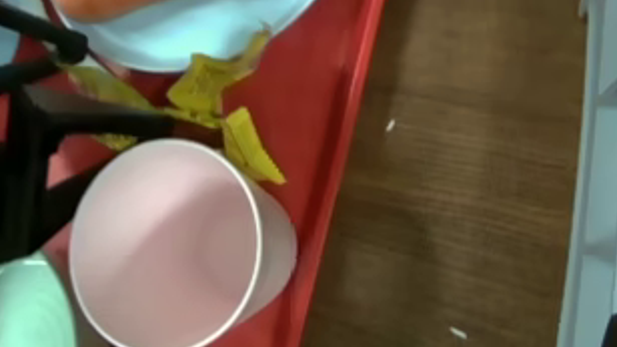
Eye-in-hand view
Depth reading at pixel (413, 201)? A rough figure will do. 30 centimeters.
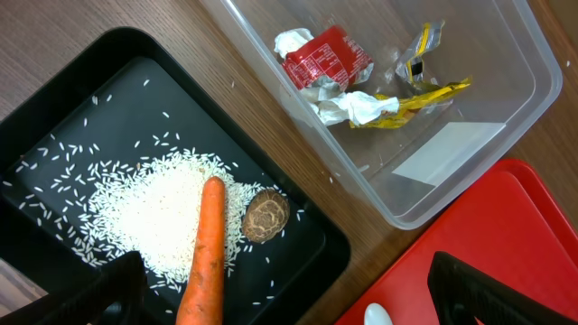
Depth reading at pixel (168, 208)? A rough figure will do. 26 centimeters.
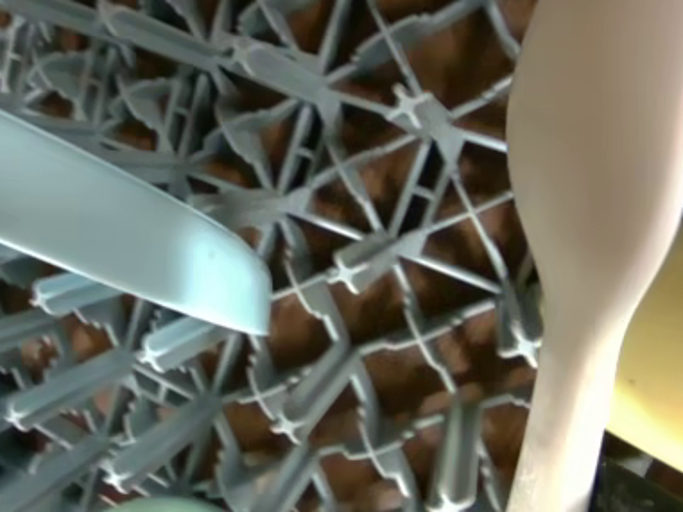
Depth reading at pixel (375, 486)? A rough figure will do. 28 centimeters.
